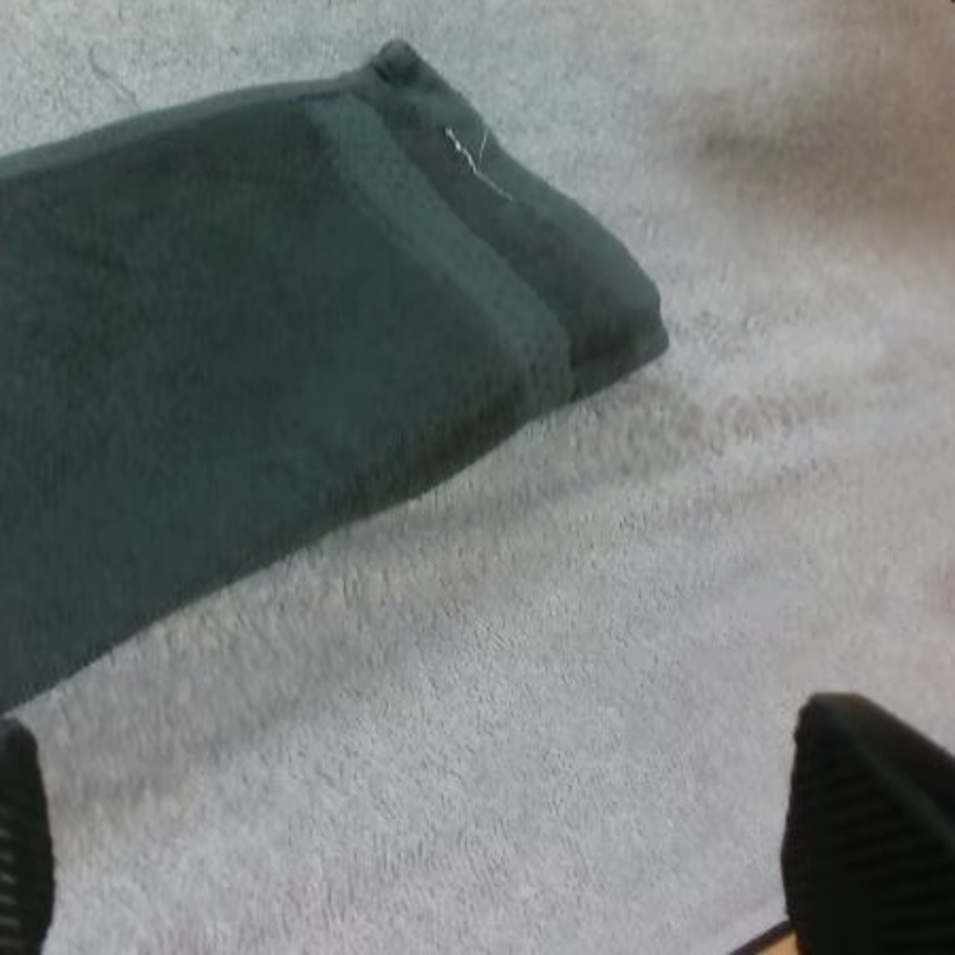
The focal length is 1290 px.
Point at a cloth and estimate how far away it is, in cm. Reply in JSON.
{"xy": [15, 402], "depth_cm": 34.8}
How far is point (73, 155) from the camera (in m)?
0.388
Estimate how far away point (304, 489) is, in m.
0.374
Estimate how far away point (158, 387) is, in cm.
36.8
